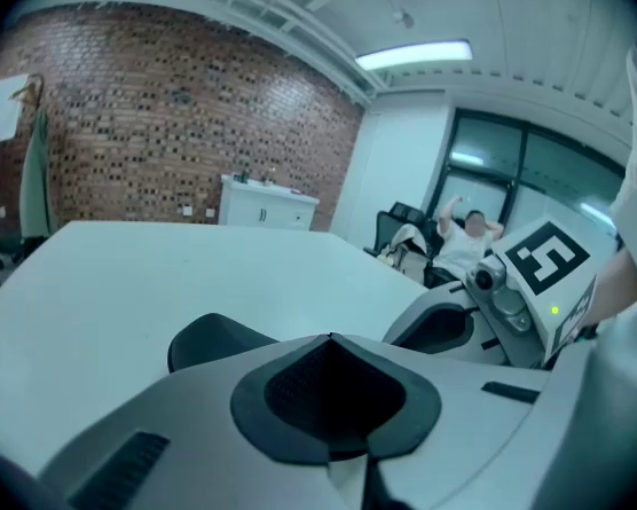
Q1. What's nearer the camera in this picture, the spot at (427, 194) or the spot at (198, 158)?
A1. the spot at (198, 158)

Q2. What's nearer the camera in this picture, the spot at (333, 155) or the spot at (437, 179)?
A2. the spot at (437, 179)

Q3. distance camera the spot at (411, 170)
A3. approx. 1.85 m

Q4. Please tell me the depth of the spot at (429, 216) as seen from the camera.
A4. approx. 2.01 m

Q5. How much distance separates the camera from the spot at (388, 178)?
A5. approx. 2.09 m

Q6. Tell me how far it is between the spot at (437, 179) and the spot at (427, 194).
A6. approx. 0.28 m

Q7. Work out how far the spot at (411, 170) is from the spot at (429, 216).
A7. approx. 0.64 m

